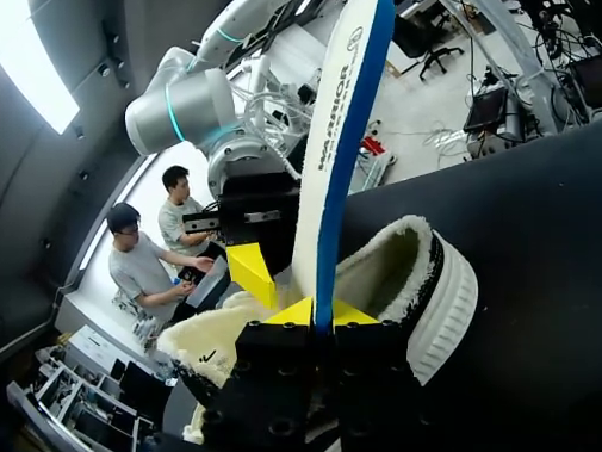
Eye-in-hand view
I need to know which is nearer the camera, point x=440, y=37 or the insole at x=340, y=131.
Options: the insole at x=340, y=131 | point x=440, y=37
the insole at x=340, y=131
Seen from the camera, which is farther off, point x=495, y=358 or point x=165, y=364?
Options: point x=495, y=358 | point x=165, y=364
point x=165, y=364
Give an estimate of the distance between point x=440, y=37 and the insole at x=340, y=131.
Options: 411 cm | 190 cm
411 cm
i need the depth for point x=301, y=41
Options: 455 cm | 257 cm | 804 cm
455 cm
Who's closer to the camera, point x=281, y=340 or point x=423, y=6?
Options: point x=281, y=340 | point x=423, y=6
point x=281, y=340
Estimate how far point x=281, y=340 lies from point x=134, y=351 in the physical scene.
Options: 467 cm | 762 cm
467 cm
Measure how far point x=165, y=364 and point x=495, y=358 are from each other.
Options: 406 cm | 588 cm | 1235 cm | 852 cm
406 cm
